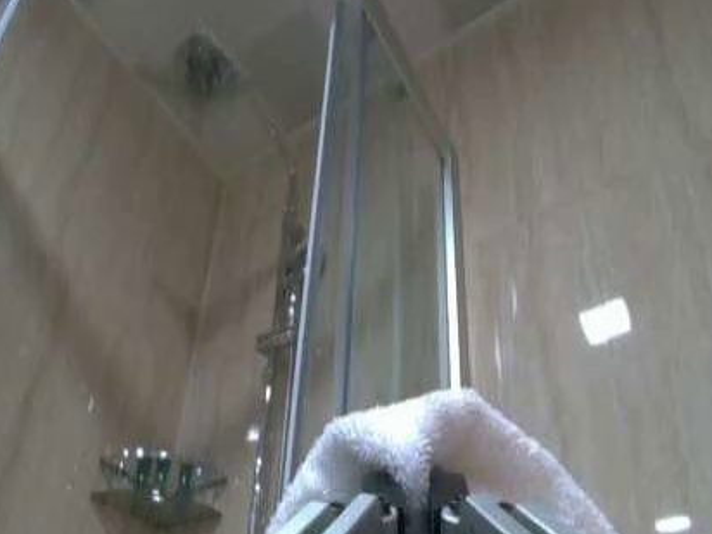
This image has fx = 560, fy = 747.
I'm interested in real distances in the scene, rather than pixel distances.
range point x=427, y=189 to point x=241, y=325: 0.62m
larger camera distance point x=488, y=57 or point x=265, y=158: Point x=265, y=158
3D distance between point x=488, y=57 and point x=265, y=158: 0.76m
